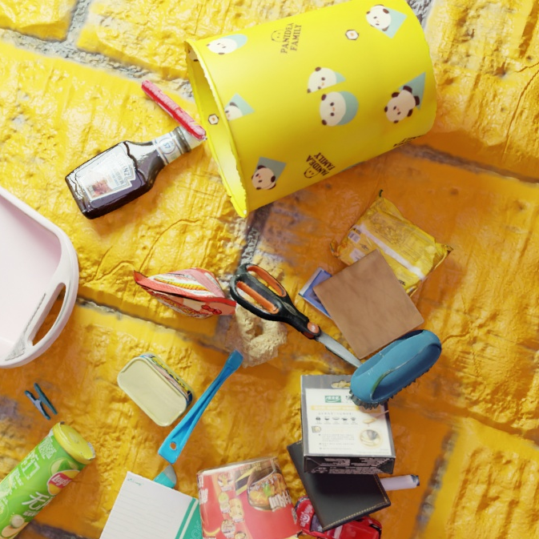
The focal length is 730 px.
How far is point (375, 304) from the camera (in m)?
0.95
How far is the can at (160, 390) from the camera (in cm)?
98.9
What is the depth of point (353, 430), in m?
0.93
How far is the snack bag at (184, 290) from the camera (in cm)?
92.6
